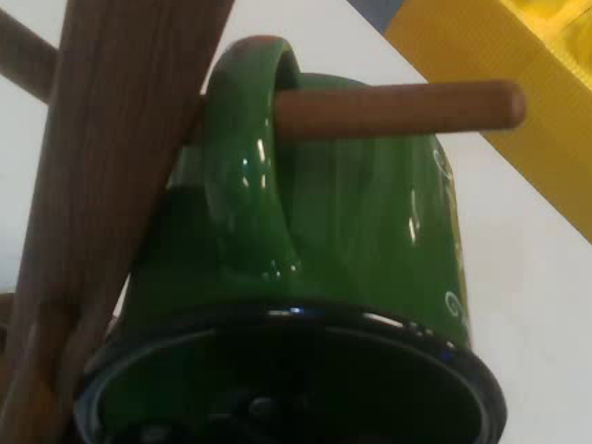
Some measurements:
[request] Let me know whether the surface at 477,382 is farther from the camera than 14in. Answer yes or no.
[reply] no
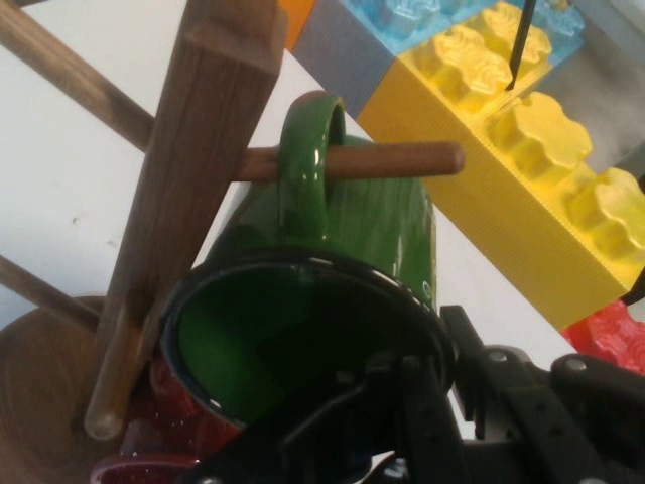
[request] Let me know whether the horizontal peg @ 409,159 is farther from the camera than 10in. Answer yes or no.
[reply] no
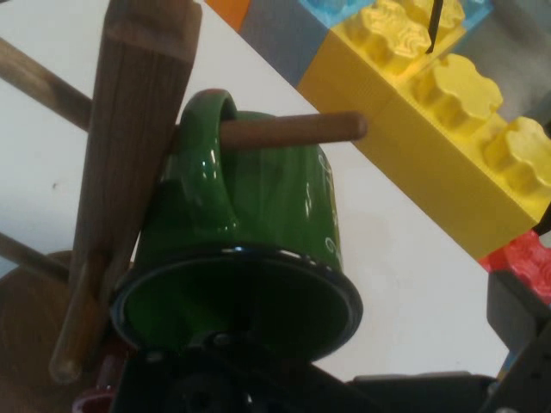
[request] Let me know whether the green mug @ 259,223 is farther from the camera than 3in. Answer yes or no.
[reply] yes
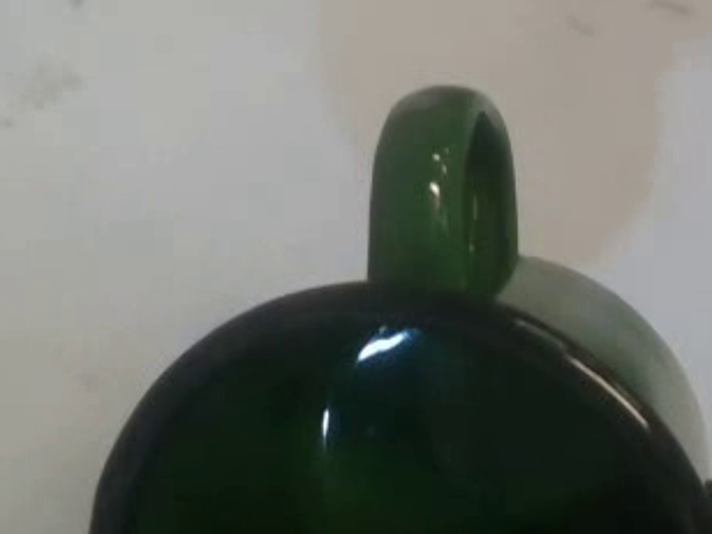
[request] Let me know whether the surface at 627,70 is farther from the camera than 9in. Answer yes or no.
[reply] yes
